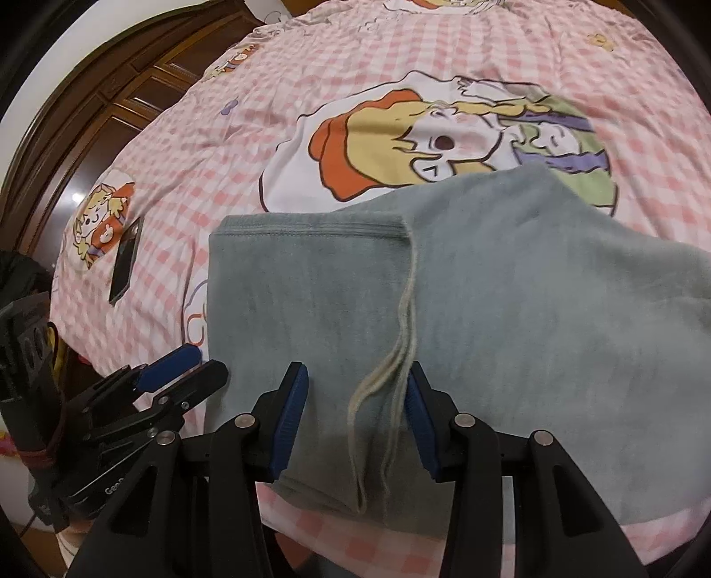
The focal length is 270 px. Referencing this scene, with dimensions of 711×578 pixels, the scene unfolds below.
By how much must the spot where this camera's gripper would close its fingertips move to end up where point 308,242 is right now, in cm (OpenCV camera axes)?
(-2.4, -6.4, 0.1)

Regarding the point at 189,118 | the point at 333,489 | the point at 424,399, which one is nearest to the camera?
the point at 424,399

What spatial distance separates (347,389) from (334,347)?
0.02 metres

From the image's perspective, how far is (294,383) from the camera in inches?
4.00

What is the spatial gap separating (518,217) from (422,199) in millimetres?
57

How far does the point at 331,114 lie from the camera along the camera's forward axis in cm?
26.3

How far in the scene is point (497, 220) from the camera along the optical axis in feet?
0.44

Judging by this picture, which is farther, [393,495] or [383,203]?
[383,203]

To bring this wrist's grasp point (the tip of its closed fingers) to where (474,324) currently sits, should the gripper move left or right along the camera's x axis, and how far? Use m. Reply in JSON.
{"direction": "right", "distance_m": 0.054}

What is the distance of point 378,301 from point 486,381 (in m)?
0.06

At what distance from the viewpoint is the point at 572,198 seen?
12.0 centimetres

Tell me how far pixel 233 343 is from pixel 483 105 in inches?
11.45

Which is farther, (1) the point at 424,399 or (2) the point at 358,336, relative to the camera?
(2) the point at 358,336

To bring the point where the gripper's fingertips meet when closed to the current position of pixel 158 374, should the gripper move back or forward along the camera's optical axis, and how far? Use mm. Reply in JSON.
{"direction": "forward", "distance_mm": 28}

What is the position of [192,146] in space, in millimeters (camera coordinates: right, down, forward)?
(-310, -290, 391)

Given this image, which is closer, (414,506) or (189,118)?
(414,506)

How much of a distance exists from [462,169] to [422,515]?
207 millimetres

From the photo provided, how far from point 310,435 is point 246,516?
0.08 m

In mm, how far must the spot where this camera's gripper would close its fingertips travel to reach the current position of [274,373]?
46

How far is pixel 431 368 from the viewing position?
11.9cm

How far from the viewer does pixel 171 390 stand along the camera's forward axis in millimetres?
125

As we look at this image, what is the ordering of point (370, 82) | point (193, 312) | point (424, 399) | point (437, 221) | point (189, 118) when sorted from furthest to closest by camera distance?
point (189, 118) → point (370, 82) → point (193, 312) → point (437, 221) → point (424, 399)

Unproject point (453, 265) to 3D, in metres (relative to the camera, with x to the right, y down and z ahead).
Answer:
(0.049, -0.017, 0.132)

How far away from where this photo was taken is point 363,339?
122mm

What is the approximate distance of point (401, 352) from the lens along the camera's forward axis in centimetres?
11.4

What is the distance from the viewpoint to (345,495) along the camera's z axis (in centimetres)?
11.2

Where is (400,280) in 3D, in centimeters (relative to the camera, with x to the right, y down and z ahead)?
(1.9, -0.8, 11.7)
